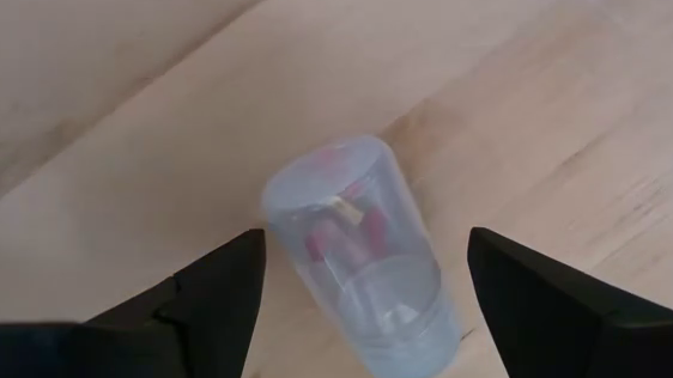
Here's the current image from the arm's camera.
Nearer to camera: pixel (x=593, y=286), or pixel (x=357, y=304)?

pixel (x=593, y=286)

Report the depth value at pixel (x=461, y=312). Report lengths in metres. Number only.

0.138

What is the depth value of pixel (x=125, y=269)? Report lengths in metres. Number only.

0.105

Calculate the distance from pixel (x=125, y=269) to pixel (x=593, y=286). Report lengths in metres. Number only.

0.110

